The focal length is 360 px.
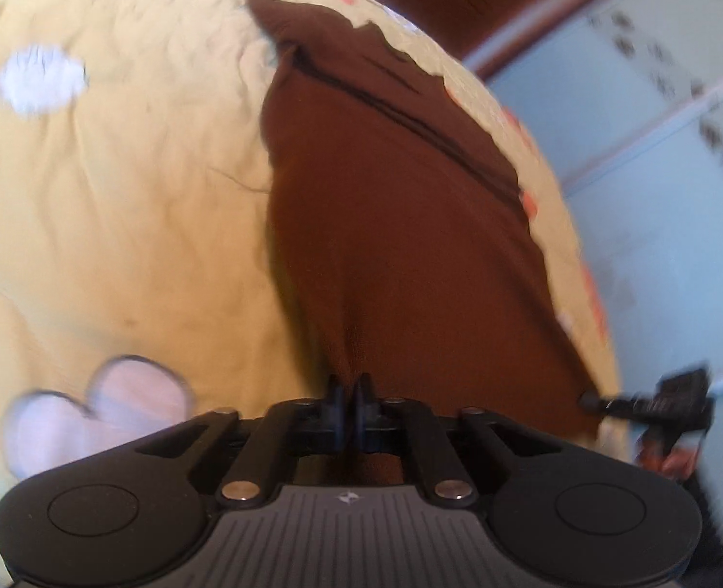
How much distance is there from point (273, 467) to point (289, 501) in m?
0.01

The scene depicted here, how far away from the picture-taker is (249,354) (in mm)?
159

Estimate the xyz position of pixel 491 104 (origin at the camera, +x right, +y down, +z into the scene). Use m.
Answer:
(0.314, -0.448, 0.739)

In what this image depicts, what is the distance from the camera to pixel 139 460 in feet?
0.20

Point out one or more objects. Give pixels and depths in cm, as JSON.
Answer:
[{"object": "brown knit garment", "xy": [402, 226], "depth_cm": 25.7}, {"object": "yellow quilt", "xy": [112, 193], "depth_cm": 13.4}]

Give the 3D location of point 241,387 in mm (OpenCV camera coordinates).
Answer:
(-52, 41, 150)

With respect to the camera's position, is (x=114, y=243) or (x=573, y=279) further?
(x=573, y=279)

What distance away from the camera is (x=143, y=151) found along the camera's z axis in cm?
15.1

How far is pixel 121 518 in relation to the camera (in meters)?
0.04

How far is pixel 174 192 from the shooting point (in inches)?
6.22

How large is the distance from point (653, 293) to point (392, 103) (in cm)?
90.4

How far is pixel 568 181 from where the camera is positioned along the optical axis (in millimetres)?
1043

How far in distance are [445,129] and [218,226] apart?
0.34 m

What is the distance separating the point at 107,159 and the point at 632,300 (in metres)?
1.12

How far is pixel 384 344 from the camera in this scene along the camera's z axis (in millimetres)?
195

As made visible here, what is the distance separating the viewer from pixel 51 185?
0.366ft

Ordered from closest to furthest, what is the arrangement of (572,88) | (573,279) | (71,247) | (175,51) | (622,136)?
(71,247)
(175,51)
(573,279)
(622,136)
(572,88)

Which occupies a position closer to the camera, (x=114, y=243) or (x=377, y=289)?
(x=114, y=243)
